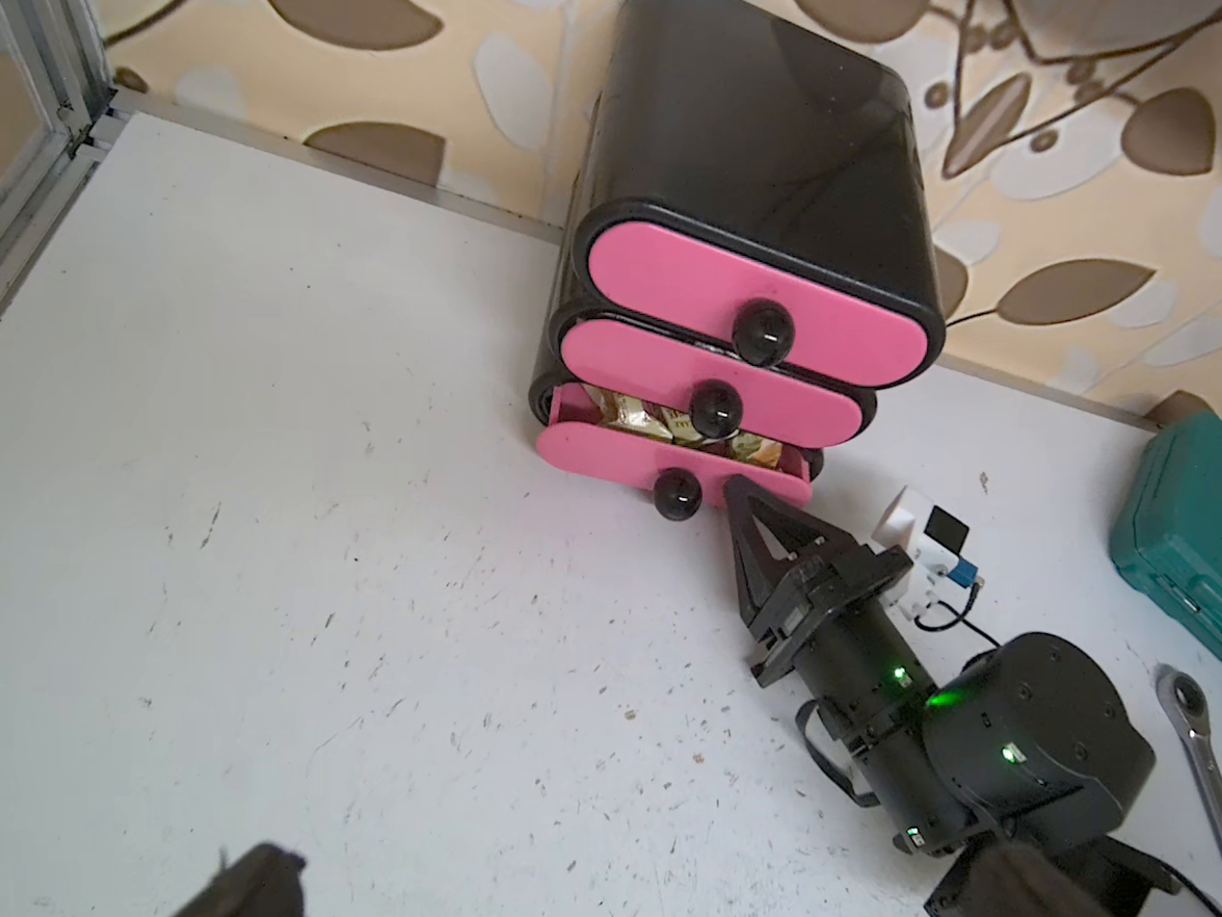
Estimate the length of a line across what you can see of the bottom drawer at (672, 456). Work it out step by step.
Actual span ~ 16.9 cm
Edges: (549, 421), (809, 496)
Span in pixels = sqrt((809 - 549)**2 + (496 - 421)**2) = 271 px
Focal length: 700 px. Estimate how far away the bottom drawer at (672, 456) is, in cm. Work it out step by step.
Distance = focal length * actual span / span in pixels = 700 * 16.9 / 271 = 43.7 cm
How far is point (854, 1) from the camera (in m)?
0.426
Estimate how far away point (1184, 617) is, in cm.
55.5
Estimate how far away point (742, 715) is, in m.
0.414
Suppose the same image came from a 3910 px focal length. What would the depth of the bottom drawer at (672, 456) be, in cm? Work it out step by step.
Distance = focal length * actual span / span in pixels = 3910 * 16.9 / 271 = 243.8 cm
